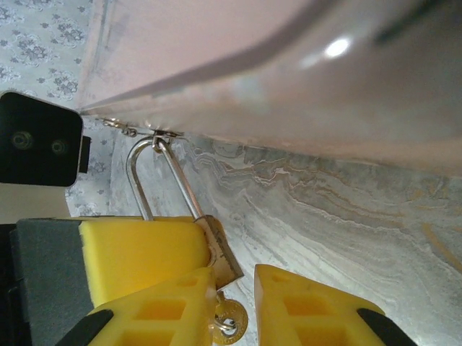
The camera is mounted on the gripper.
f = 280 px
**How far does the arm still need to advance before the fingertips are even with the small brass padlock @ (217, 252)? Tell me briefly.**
About 0.008m along the axis.

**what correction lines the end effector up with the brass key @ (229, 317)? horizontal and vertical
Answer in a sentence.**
Shift 0.002m left and 0.011m down.

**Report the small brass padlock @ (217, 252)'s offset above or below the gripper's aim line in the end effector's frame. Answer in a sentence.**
The small brass padlock @ (217, 252) is 0.005m up.

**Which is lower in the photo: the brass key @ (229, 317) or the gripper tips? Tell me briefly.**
The brass key @ (229, 317) is lower in the photo.

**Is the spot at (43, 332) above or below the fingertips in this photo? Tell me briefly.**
The spot at (43, 332) appears below the fingertips in the photo.

